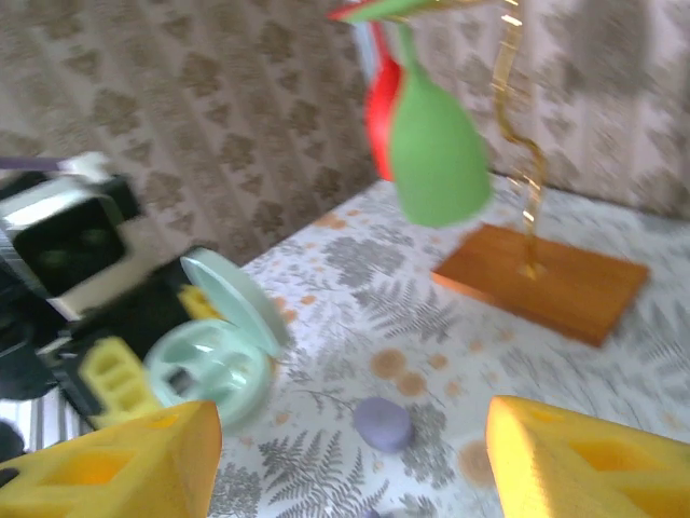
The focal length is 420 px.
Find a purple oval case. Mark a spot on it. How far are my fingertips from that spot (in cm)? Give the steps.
Where the fingertips would meet: pixel (353, 419), depth: about 9.3 cm
Purple oval case: pixel (383, 424), depth: about 38.8 cm
Forward = object depth - fingertip depth = 38.8 - 9.3 = 29.5 cm
Right of the fingertips: about 3.1 cm
Down from the fingertips: about 11.8 cm
Total distance = sqrt(forward^2 + right^2 + down^2) = sqrt(29.5^2 + 3.1^2 + 11.8^2) = 31.9 cm
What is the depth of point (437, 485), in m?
0.358
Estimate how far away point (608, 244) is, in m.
0.517
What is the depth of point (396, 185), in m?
0.366
